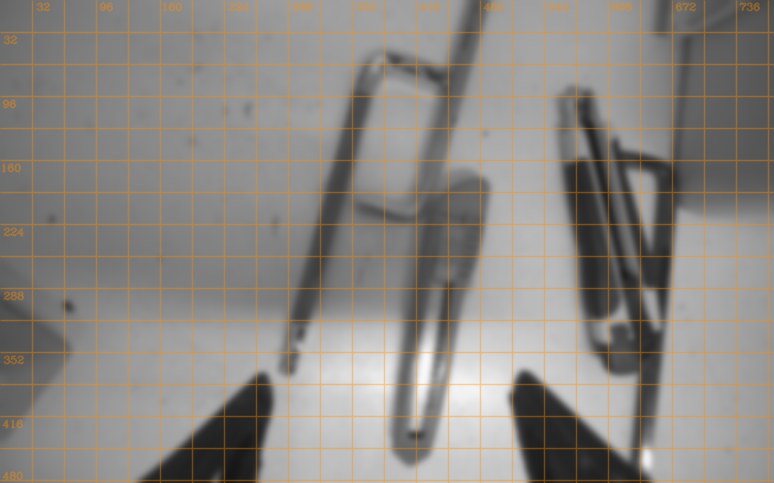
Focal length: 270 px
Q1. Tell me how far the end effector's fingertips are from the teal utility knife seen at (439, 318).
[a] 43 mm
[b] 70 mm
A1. b

